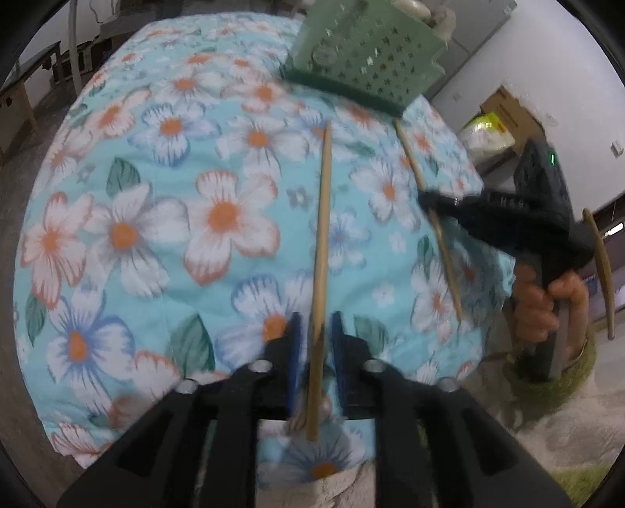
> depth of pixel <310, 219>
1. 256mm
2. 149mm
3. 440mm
2
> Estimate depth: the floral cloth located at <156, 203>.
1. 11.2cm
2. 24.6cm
1
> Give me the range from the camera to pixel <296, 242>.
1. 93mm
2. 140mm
2
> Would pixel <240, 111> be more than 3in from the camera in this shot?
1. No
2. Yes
2
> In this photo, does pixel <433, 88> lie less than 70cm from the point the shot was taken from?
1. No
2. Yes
1
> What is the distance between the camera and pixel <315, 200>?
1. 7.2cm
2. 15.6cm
2
